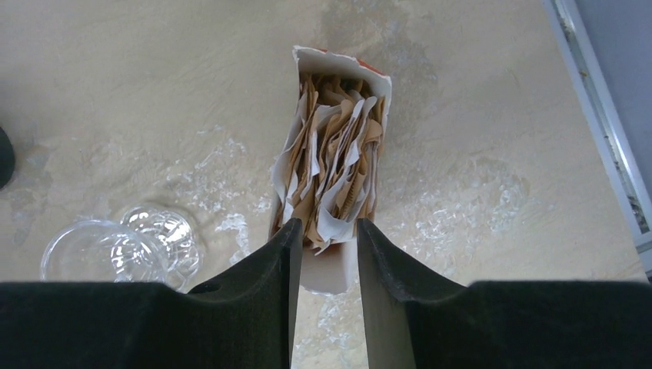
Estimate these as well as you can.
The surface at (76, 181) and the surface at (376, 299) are 38 cm apart.
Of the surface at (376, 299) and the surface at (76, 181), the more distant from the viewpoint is the surface at (76, 181).
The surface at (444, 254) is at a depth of 33 cm.
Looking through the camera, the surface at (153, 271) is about 35 cm away.
